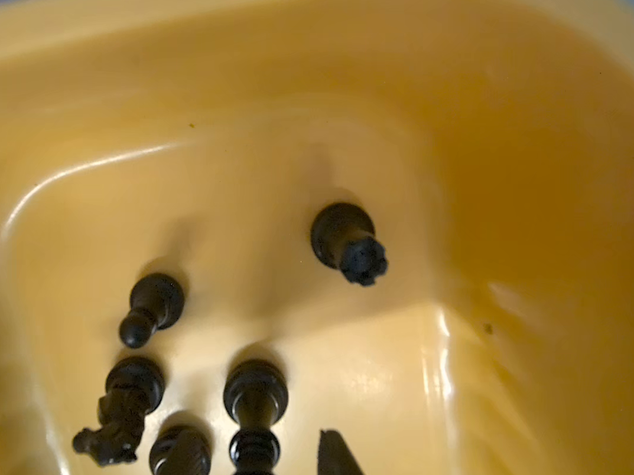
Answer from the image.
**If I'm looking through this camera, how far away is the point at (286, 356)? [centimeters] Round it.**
~12 cm.

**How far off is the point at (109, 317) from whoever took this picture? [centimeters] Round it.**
~11 cm.

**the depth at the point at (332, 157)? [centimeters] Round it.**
~11 cm.

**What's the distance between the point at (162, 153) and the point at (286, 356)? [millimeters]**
~68 mm.

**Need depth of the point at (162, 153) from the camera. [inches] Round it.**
~4 in.

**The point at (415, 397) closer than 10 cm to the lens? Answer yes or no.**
No.

